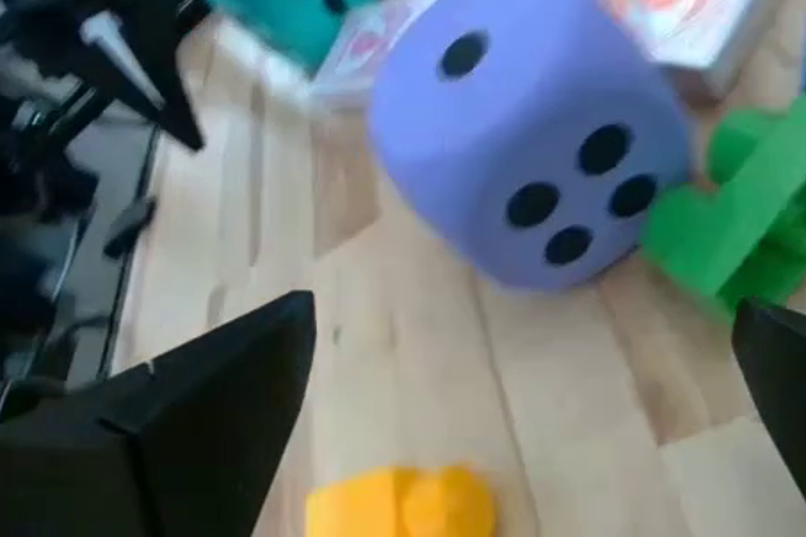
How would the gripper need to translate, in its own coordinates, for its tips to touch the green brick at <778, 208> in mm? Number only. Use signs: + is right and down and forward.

67, -6, 44

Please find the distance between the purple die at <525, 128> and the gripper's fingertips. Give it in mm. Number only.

59

